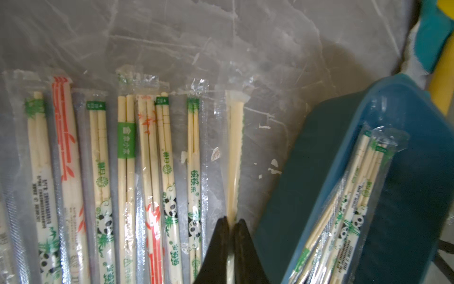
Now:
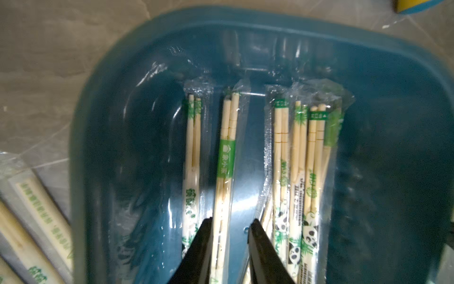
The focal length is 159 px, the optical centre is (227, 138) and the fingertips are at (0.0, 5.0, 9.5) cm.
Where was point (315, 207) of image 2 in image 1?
[366, 203]
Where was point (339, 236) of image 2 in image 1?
[375, 233]
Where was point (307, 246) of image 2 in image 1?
[354, 229]
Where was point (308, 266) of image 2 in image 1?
[351, 243]
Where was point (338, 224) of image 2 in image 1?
[376, 225]
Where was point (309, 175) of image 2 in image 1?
[367, 182]
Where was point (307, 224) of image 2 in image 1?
[358, 214]
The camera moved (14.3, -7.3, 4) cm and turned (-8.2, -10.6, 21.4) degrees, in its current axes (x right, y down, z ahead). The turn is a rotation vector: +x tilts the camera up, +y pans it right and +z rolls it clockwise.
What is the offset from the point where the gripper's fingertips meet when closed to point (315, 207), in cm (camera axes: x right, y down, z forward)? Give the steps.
In image 1: (366, 203)
Lens distortion: small
Corrected for the turn = (366, 203) rotated by (8.2, 10.6, -21.4) degrees = (437, 119)
Parallax in x = 437 - 315 = 122 px
Pixels from centre = 437 - 227 = 210 px
Depth = (focal length * move right - pixels from centre * move ahead) / parallax = (159 * 14.3 - 210 * 4) / 122 = (2273.7 - 840) / 122 = 1433.7 / 122 = 11.8 cm
Right of the camera: about 6.6 cm
Down from the camera: about 4.7 cm
Offset = (right, down, depth) - fingertips = (6.6, 4.7, 11.8) - (0.0, 5.0, 9.5) = (6.6, -0.3, 2.3) cm
Between the fingers? no
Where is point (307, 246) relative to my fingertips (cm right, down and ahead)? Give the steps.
In image 1: (354, 229)
Lens distortion: small
Corrected for the turn = (354, 229) rotated by (8.2, 10.6, -21.4) degrees = (428, 152)
Parallax in x = 428 - 307 = 121 px
Pixels from centre = 428 - 227 = 201 px
Depth = (focal length * move right - pixels from centre * move ahead) / parallax = (159 * 14.3 - 201 * 4) / 121 = (2273.7 - 804) / 121 = 1469.7 / 121 = 12.1 cm
Right of the camera: about 6.1 cm
Down from the camera: about 7.8 cm
Offset = (right, down, depth) - fingertips = (6.1, 7.8, 12.1) - (0.0, 5.0, 9.5) = (6.1, 2.8, 2.6) cm
Between the fingers? no
